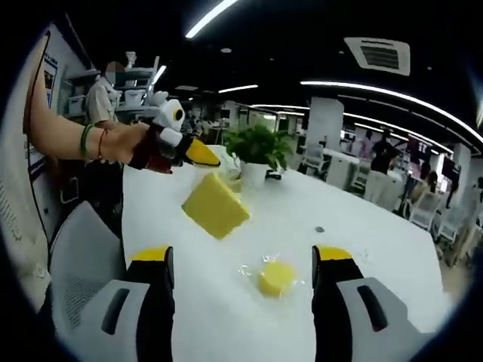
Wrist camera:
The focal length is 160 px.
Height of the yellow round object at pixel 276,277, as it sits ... 3.9 centimeters
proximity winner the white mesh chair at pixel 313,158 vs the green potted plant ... the green potted plant
